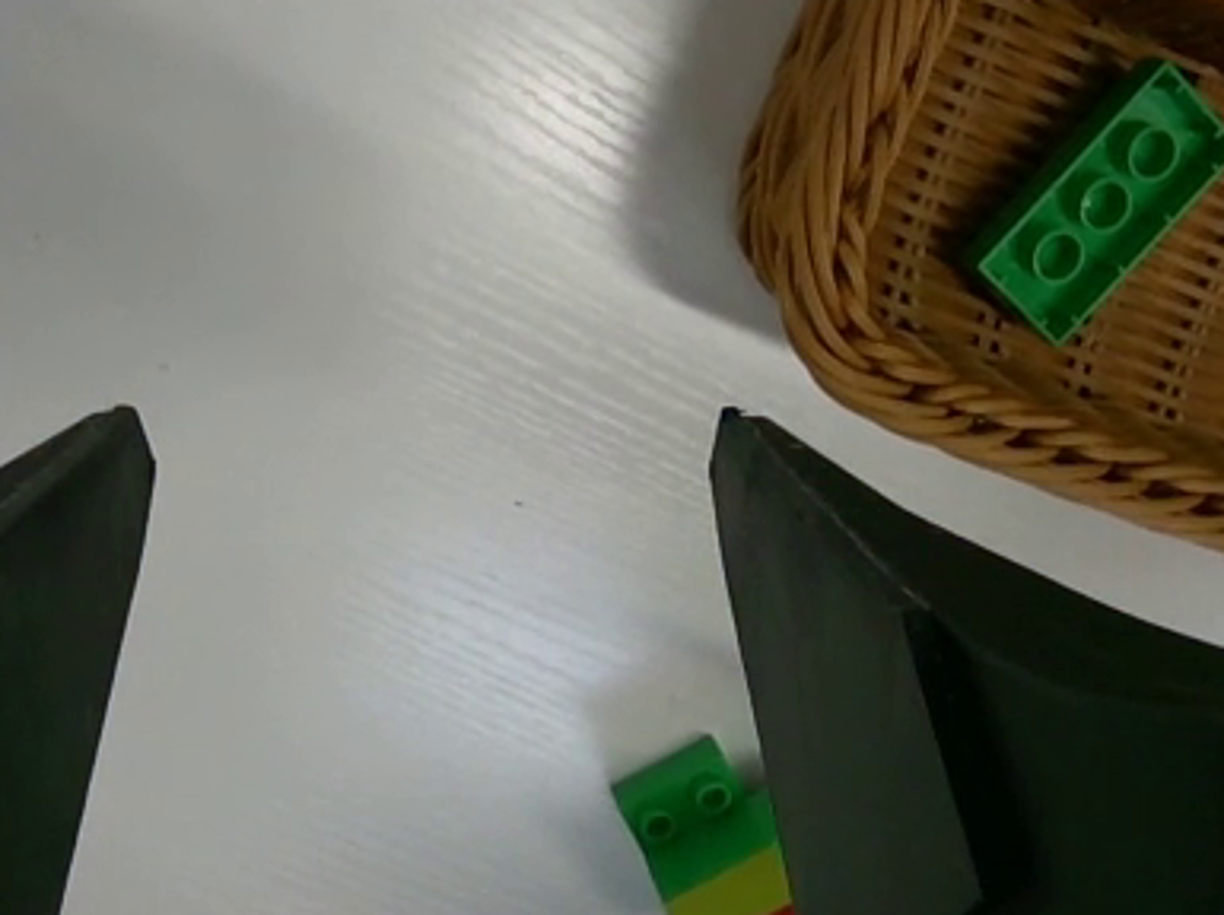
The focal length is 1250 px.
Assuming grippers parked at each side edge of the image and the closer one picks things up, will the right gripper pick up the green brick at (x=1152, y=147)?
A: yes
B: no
A
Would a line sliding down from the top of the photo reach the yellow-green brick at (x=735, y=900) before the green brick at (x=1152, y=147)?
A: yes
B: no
B
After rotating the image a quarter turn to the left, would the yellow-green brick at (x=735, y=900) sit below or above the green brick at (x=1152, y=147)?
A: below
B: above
A
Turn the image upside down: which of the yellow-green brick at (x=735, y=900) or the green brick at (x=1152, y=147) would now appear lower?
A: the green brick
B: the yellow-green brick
A
